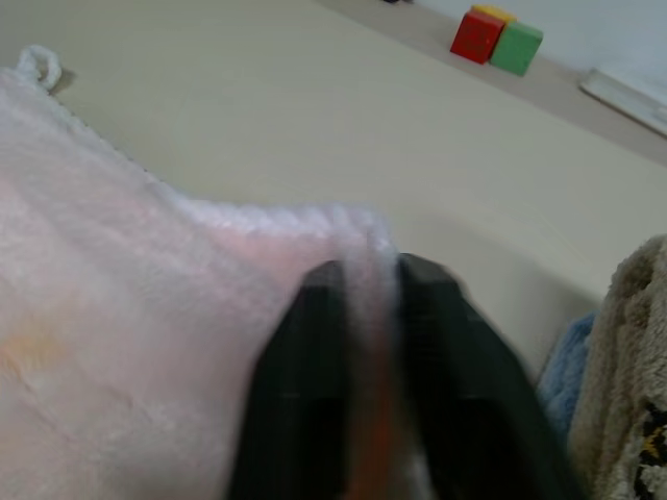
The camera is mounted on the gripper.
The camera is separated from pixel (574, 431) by 11.8 cm.
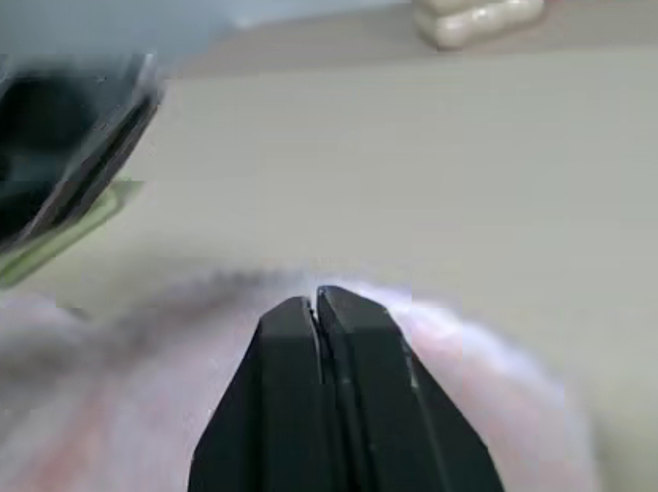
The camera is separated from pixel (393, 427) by 6.4 cm.
